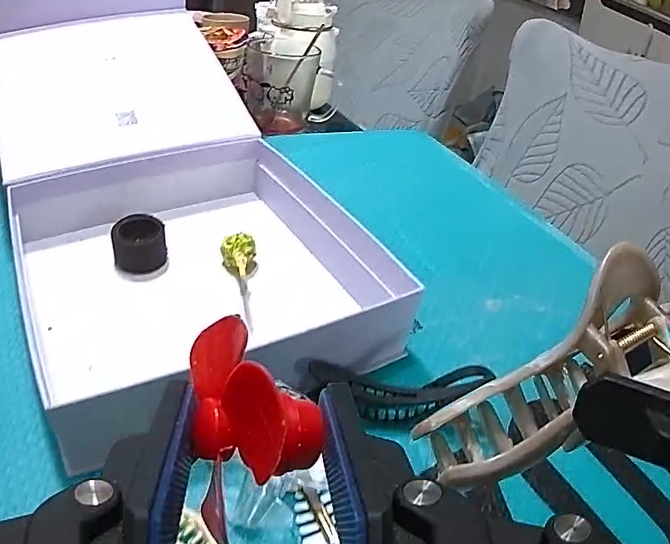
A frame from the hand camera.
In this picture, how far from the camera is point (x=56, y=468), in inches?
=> 8.8 inches.
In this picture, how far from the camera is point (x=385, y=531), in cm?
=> 7.5 centimetres.
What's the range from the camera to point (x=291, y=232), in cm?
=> 42.3 centimetres.
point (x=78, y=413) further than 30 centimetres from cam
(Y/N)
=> N.
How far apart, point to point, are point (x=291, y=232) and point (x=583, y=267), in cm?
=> 27.9 centimetres.
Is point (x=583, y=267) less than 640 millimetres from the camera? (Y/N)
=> Y.
